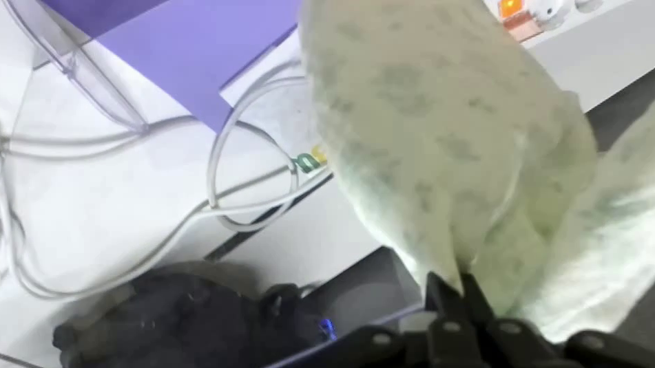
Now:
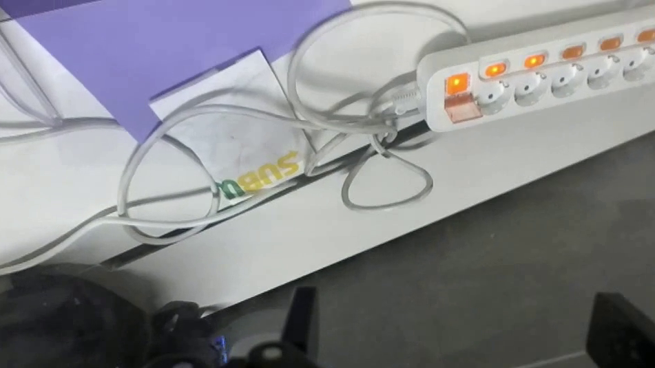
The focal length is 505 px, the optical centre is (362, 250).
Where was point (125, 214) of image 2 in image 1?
[217, 206]
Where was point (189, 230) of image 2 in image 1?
[276, 210]
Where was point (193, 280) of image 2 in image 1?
[288, 261]
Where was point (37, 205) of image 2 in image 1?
[141, 211]
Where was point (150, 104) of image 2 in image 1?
[220, 93]
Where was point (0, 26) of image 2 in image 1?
[84, 48]
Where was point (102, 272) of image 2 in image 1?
[206, 266]
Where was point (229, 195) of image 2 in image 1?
[305, 169]
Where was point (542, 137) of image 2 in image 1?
[614, 45]
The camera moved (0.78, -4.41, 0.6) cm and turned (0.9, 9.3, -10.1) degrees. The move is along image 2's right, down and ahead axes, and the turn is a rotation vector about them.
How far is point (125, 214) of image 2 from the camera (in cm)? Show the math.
Same point in image 1: (217, 206)
Lens distortion: small
With the camera's turn undone = (217, 206) rotated by (-0.9, -9.3, 10.1) degrees = (134, 178)
Disparity in y = 178 - 214 = -36 px
Pixels from centre = 178 - 250 = -72 px
Depth = (focal length * move down - pixels from centre * move ahead) / disparity = (505 * (-4.41) - (-72) * 0.6) / (-36) = (-2227.05 - (-43.2)) / (-36) = -2183.85 / (-36) = 60.7 cm
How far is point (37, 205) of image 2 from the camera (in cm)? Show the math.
Same point in image 1: (141, 211)
Lens distortion: small
With the camera's turn undone = (141, 211) rotated by (-0.9, -9.3, 10.1) degrees = (47, 167)
Disparity in y = 167 - 205 = -38 px
Pixels from centre = 167 - 250 = -83 px
Depth = (focal length * move down - pixels from centre * move ahead) / disparity = (505 * (-4.41) - (-83) * 0.6) / (-38) = (-2227.05 - (-49.8)) / (-38) = -2177.25 / (-38) = 57.3 cm
